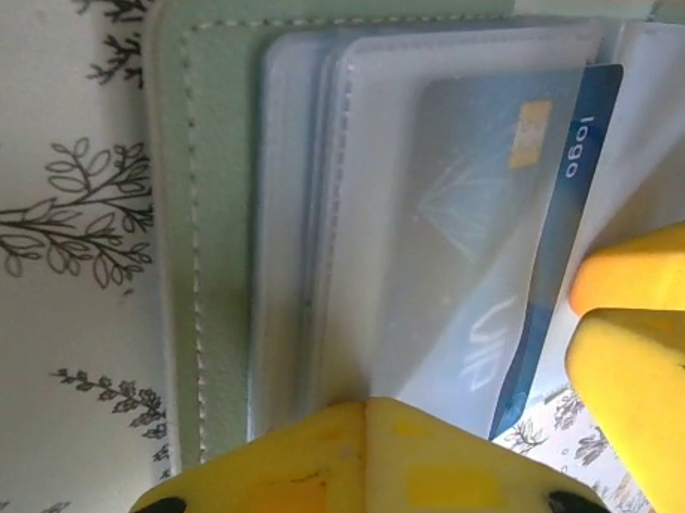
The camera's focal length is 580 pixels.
How far is the card holder near (x=194, y=231) from me, looking through this camera? (Unit: cm)
Answer:
About 7.0 centimeters
What distance is there between the point at (x=27, y=379) and the card holder near (x=194, y=231)? (Unit: cm)
Answer:
About 2.6 centimeters
What's the distance from my viewpoint to the point at (x=112, y=131)? (Unit: cm)
Answer:
About 6.2 centimeters
